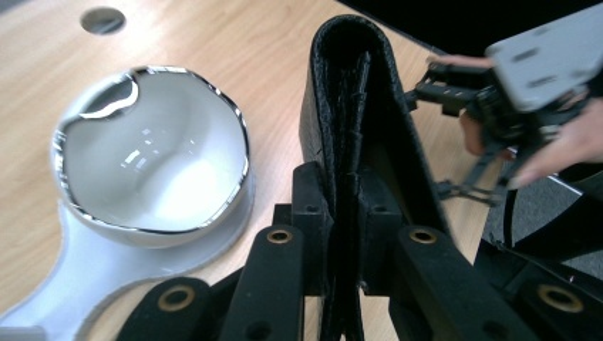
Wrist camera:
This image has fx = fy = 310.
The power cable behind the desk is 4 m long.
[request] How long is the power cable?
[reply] 4 m
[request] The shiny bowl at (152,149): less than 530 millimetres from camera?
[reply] Yes
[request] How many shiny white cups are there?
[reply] There is one shiny white cup.
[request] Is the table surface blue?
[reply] No, it is light wood-coloured.
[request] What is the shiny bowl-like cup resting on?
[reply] A white base on the table.
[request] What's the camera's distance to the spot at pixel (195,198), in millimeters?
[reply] Around 284 millimetres
